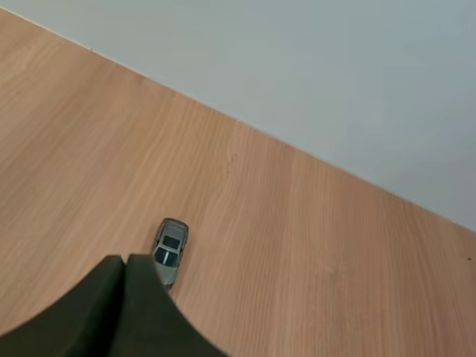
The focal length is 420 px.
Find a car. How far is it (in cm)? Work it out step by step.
Pixel: (171, 234)
Edge pixels: (153, 249), (182, 257)
Size in pixels = √((182 − 153)² + (257 − 249)²) = 30 px
Real size ≈ 2.5 cm
Depth = focal length × real size ÷ size in pixels = 420 × 2.5 ÷ 30 = 35.0 cm
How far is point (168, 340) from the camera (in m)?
0.07
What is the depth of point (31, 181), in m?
0.37
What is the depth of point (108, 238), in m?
0.36
